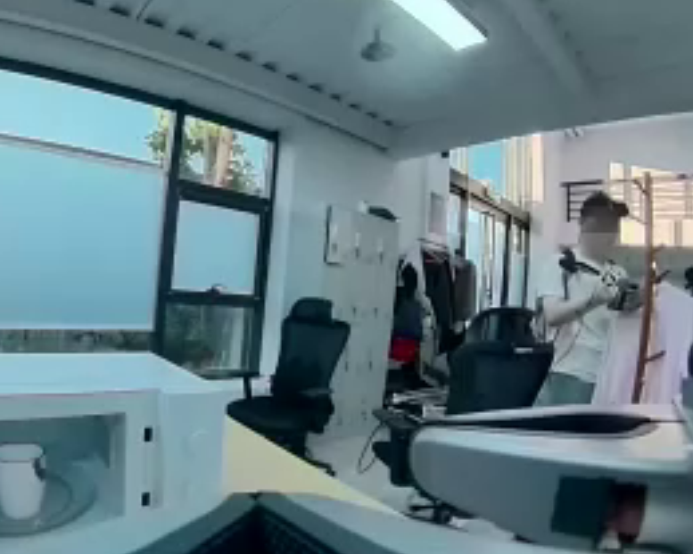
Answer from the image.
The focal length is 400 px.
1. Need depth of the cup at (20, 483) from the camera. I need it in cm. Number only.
38
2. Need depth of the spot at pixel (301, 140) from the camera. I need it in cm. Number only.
328
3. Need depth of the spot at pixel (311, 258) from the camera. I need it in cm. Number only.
297
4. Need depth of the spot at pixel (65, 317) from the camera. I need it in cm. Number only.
219
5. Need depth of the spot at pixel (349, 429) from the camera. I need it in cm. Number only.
311
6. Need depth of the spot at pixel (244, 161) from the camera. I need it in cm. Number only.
323
